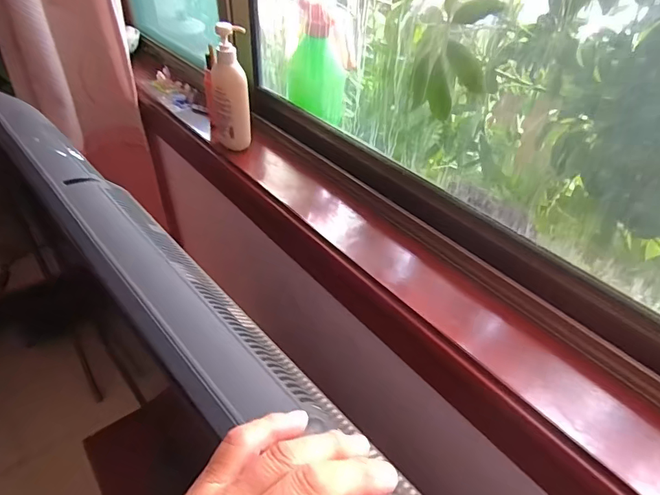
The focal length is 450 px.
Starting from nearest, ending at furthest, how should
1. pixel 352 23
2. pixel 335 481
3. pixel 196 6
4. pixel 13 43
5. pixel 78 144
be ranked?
pixel 335 481 < pixel 352 23 < pixel 13 43 < pixel 78 144 < pixel 196 6

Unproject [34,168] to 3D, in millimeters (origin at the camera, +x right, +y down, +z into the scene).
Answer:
(-286, -76, 432)

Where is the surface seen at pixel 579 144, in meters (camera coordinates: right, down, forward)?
(0.362, -0.149, 0.646)

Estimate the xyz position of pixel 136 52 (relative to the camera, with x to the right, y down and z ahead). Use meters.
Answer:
(-0.491, -0.495, 1.133)

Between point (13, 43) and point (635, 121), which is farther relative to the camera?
point (13, 43)

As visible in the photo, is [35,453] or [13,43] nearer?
[13,43]

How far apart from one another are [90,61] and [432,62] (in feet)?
2.506

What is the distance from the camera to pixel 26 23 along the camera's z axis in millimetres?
828

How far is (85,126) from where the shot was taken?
3.287 feet

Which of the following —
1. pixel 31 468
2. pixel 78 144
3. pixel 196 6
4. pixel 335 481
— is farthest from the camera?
pixel 31 468

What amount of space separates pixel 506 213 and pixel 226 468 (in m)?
0.479

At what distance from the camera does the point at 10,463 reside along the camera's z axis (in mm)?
1575

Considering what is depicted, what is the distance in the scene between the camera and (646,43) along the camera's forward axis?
1.817 ft

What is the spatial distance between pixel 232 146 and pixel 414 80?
0.342 m

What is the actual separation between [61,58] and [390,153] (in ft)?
2.338

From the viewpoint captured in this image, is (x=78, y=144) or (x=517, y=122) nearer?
(x=517, y=122)

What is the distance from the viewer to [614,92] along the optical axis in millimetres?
595

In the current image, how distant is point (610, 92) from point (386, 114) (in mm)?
301

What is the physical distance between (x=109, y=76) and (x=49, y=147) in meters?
0.623

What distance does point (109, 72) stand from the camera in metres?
0.994

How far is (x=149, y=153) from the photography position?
111.3cm

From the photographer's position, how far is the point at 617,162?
0.622 metres

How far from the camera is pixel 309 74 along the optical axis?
82.4cm
